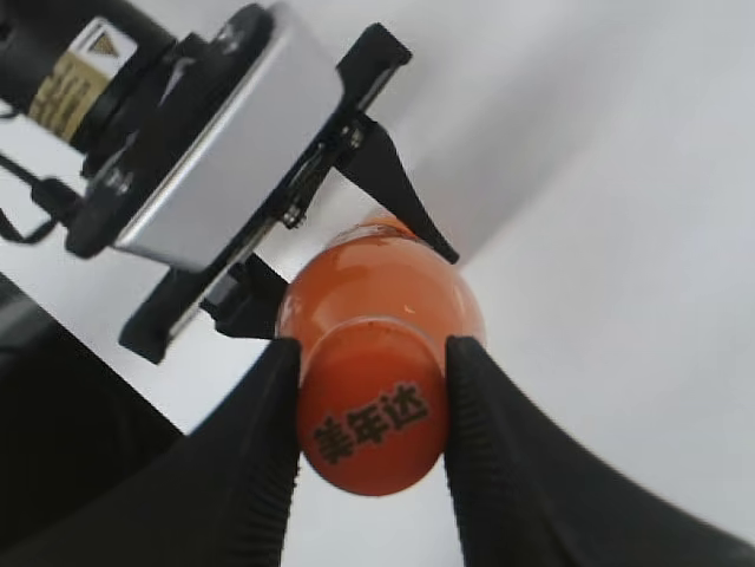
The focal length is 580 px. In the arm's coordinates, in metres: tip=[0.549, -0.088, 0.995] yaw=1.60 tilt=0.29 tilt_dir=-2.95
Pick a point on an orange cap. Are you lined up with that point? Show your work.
Orange cap: pixel (372, 408)
Spot straight below the gripper: (374, 383)
Error right in the picture ≈ 0.000 m
Error up in the picture ≈ 0.000 m
Picture right, in the arm's axes = (cos(yaw), sin(yaw)) = (cos(1.60), sin(1.60)) = (-0.029, 1.000)
Picture up, in the arm's axes = (-sin(yaw), cos(yaw)) = (-1.000, -0.029)
Move = error right × picture right + error up × picture up = 0.000 × (-0.029, 1.000) + 0.000 × (-1.000, -0.029) = (0.000, 0.000) m
Goal = tip + move = (0.549, -0.088) + (0.000, 0.000) = (0.549, -0.088) m
Length of the move = √(0.000² + 0.000²) = 0.000 m
Lined up (within 0.02 m)? 0.000 < 0.02, so yes
